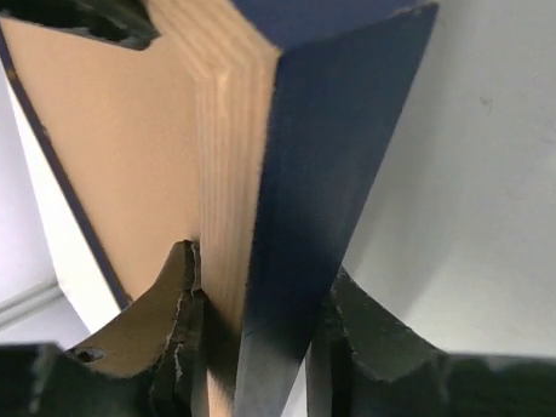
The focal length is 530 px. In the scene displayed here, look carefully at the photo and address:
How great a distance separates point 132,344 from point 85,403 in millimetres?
36

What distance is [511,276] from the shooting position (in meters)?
0.15

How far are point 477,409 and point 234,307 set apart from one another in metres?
0.06

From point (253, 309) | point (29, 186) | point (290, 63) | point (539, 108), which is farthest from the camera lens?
point (29, 186)

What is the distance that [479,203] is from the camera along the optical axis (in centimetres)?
14.8

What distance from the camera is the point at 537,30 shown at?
118mm

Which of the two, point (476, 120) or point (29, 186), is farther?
point (29, 186)

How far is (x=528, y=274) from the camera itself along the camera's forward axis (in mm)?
144

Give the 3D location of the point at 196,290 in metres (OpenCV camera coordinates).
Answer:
(-0.016, 0.016, 0.102)

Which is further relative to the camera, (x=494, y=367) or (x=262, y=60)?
(x=262, y=60)

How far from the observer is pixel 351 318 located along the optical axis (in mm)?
88

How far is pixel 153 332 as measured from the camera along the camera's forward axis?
81 mm

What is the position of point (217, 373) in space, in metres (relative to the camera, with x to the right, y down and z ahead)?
(-0.014, 0.036, 0.113)

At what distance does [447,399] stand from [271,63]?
0.115ft

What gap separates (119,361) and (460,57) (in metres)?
0.11

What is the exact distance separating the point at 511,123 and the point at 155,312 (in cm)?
9.8

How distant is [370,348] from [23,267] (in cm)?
75.5

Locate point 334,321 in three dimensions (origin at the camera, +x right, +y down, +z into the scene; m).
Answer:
(0.009, 0.019, 0.088)

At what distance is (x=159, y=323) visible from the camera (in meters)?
0.09

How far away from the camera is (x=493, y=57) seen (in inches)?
5.04

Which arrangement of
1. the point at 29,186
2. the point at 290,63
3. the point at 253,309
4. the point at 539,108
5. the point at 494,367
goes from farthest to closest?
the point at 29,186
the point at 539,108
the point at 253,309
the point at 290,63
the point at 494,367

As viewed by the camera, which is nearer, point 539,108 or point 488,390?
point 488,390

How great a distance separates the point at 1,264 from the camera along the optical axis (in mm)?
704
